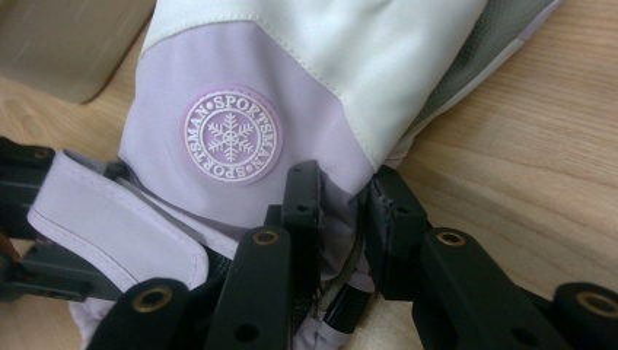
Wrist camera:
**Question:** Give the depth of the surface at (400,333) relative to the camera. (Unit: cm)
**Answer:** 11.5

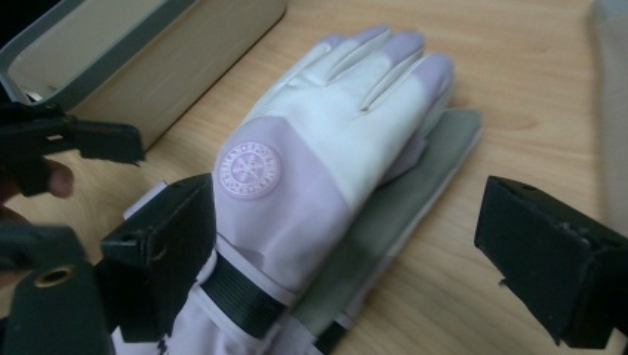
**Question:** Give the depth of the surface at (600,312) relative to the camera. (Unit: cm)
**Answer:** 6.2

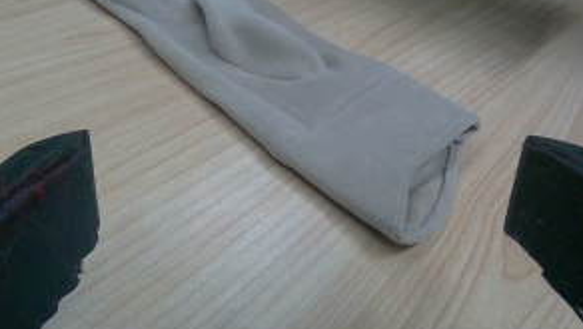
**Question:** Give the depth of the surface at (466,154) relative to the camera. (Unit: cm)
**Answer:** 19.8

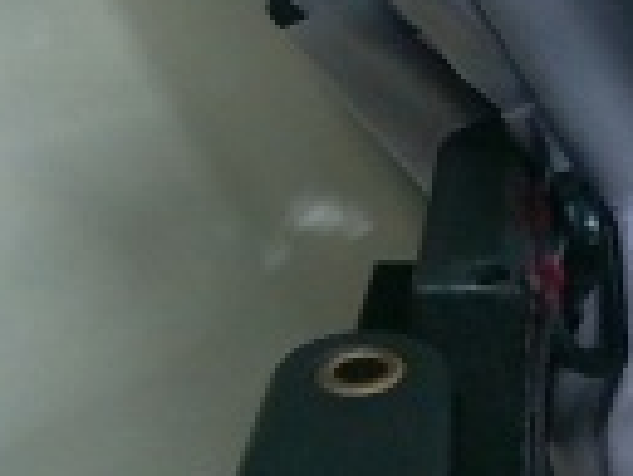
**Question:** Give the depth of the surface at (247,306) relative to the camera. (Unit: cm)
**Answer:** 27.1

